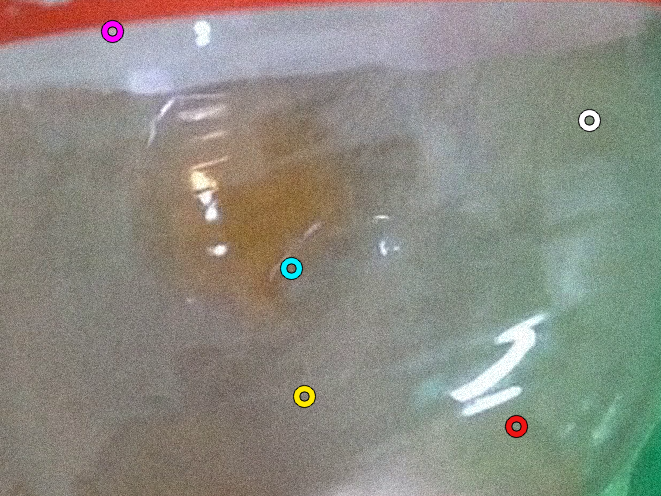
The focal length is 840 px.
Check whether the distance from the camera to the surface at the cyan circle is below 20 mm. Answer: no
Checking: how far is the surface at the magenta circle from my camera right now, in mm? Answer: 49 mm
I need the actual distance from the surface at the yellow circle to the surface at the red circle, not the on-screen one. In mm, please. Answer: 17 mm
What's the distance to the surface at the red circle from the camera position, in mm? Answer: 62 mm
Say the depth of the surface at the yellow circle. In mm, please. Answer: 58 mm
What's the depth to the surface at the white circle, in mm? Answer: 61 mm
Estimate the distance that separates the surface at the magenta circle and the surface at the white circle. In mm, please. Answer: 34 mm
